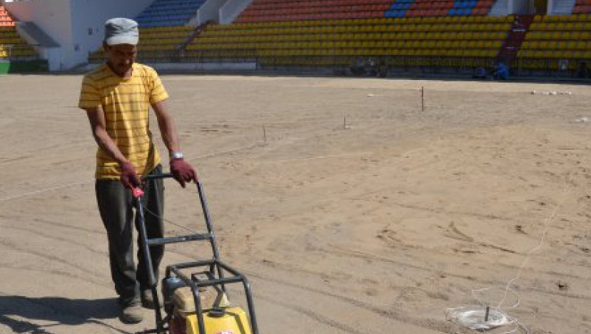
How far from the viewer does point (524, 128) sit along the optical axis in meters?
12.5

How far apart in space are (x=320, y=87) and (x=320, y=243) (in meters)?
15.8

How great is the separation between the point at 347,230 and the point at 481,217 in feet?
4.40

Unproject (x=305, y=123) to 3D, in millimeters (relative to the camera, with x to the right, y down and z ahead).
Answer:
(178, -828, 14365)

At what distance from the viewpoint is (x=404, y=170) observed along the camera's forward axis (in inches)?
376

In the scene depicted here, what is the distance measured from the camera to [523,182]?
28.5 ft

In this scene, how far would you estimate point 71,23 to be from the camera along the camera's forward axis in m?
35.0

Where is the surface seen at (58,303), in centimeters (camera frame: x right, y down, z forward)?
(-170, 98, 530)

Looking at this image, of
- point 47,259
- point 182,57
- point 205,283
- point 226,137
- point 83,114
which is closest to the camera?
point 205,283

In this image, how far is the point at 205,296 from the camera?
4.57m

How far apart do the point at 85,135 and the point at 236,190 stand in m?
5.49

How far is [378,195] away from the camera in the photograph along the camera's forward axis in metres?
8.30

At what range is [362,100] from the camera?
59.6 feet

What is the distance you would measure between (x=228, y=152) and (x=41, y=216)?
4.14 metres

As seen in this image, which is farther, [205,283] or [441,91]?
[441,91]

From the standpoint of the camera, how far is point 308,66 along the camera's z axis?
98.4 feet

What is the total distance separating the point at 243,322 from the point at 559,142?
8.24m

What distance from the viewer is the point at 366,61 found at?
1085 inches

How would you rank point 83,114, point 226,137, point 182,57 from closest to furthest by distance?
point 226,137 < point 83,114 < point 182,57

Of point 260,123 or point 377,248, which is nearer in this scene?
point 377,248

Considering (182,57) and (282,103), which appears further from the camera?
(182,57)

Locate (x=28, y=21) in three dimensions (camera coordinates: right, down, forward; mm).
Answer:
(-13068, -7172, 36503)

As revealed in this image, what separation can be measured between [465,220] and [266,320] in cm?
297
